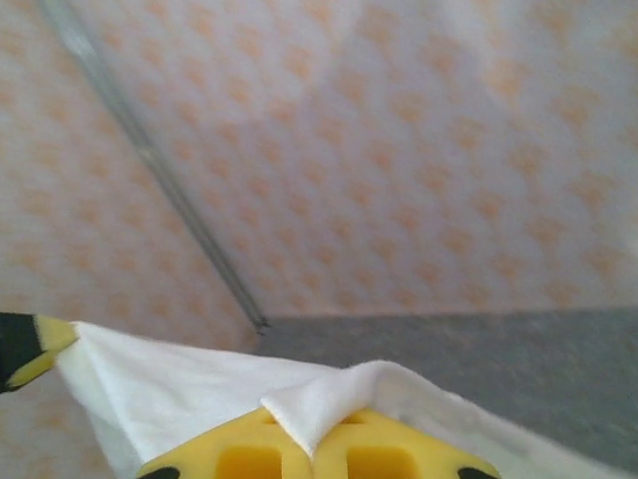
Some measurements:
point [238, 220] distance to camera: 1014 millimetres
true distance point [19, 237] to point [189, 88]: 399 millimetres
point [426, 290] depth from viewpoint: 880 millimetres
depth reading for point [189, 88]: 851 millimetres
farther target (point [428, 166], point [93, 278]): point [93, 278]
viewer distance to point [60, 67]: 863 millimetres
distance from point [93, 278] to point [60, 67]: 409 millimetres
